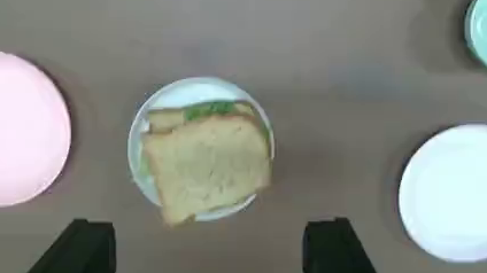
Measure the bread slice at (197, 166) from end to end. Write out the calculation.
Real size ≈ 13.7 cm
Endpoints: (156, 180), (267, 145)
Apparent size = √((267 - 156)² + (180 - 145)²) = 116 px
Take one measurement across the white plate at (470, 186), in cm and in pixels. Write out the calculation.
Real size ≈ 18.3 cm
Endpoints: (469, 125), (469, 260)
Apparent size = 260 - 125 = 135 px
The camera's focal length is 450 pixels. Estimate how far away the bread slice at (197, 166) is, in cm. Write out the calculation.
Distance from the camera = focal length · real size / apparent size = 450 · 13.7 / 116 = 53.1 cm
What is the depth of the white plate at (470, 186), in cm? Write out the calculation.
Distance from the camera = focal length · real size / apparent size = 450 · 18.3 / 135 = 61.0 cm
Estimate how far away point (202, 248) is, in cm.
60.3
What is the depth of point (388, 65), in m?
0.571
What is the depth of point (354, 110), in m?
0.578
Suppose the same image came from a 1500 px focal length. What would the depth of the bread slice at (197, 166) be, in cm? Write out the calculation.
Distance from the camera = focal length · real size / apparent size = 1500 · 13.7 / 116 = 177.2 cm
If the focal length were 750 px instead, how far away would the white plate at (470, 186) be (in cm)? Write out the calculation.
Distance from the camera = focal length · real size / apparent size = 750 · 18.3 / 135 = 101.7 cm
